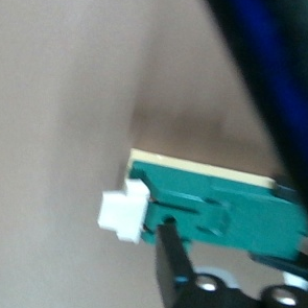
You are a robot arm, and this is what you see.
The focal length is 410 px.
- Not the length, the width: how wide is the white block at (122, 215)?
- 1.1 in
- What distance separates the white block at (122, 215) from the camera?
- 10.1 in
